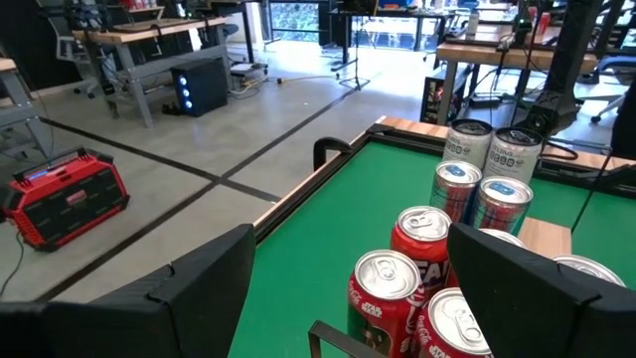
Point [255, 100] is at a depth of 3.98 m.
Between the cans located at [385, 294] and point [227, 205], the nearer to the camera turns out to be the cans located at [385, 294].
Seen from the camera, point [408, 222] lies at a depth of 0.33 m.
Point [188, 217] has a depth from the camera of 2.08 m.
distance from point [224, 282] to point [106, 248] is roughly 2.20 m
